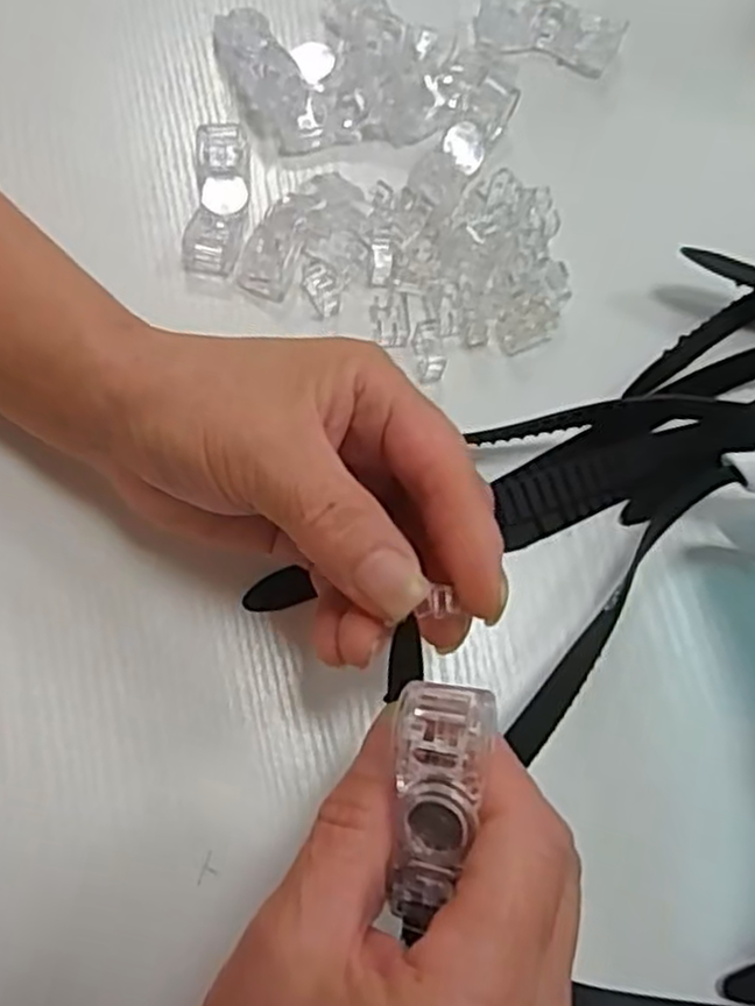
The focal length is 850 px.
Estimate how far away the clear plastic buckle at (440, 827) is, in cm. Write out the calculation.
Opposite edges: (424, 681), (411, 943)
Actual size ~ 5.2 cm
Size in the image = sqrt((424 - 411)**2 + (943 - 681)**2) = 262 px
Distance = focal length * actual size / size in the image = 850 * 5.2 / 262 = 16.9 cm
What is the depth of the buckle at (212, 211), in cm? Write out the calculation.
Opposite edges: (229, 123), (208, 279)
Actual size ~ 5.5 cm
Size in the image = sqrt((229 - 208)**2 + (279 - 123)**2) = 157 px
Distance = focal length * actual size / size in the image = 850 * 5.5 / 157 = 29.8 cm
